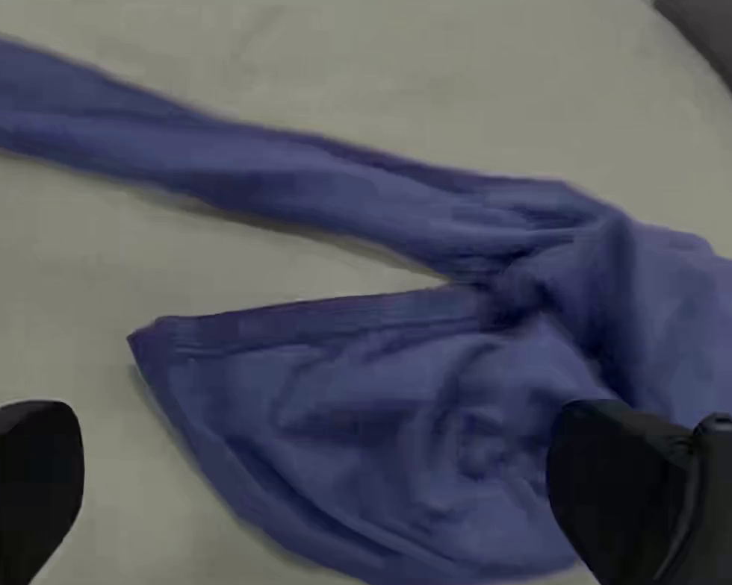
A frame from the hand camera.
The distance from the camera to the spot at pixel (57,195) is 15.7 cm.
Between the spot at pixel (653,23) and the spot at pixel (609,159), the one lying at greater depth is the spot at pixel (653,23).
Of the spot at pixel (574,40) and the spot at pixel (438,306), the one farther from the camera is the spot at pixel (574,40).
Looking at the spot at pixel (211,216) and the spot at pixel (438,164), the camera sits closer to the spot at pixel (211,216).
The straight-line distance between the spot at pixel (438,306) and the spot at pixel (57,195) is 18.5 cm.
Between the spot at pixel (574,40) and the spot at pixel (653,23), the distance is 65.3 cm.
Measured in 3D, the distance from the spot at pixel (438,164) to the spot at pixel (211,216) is 13.6 cm.
